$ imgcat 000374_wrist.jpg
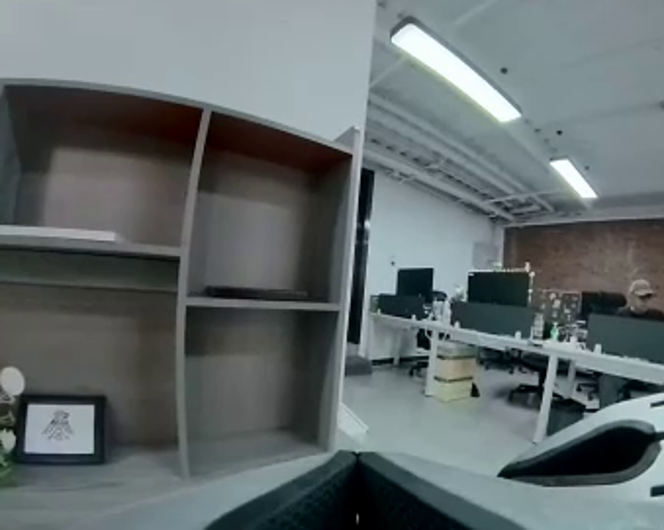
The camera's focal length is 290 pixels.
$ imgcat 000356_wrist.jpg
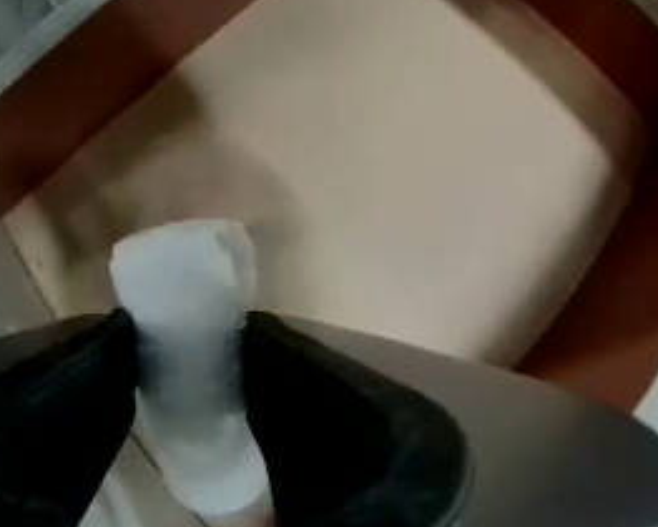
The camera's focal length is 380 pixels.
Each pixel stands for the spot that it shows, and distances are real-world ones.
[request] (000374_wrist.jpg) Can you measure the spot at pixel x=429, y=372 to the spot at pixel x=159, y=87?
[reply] 3.09 meters
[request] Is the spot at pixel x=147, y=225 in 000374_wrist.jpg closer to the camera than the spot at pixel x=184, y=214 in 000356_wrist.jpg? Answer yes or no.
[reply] no
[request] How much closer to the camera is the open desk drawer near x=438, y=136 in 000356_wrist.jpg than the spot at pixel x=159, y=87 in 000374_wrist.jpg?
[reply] 0.34 meters
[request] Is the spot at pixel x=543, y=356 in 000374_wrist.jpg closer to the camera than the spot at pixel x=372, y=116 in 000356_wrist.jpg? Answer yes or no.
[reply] no
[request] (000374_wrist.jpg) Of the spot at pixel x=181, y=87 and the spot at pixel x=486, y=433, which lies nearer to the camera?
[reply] the spot at pixel x=181, y=87
